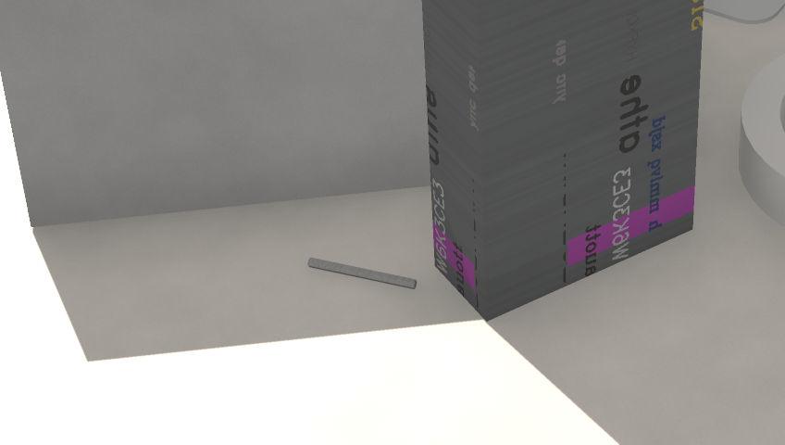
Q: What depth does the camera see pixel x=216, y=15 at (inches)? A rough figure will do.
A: 34 inches
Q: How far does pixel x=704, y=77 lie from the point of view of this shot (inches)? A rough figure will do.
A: 38 inches
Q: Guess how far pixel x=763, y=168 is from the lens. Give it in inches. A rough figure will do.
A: 35 inches
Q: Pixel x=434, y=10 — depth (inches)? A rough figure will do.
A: 31 inches
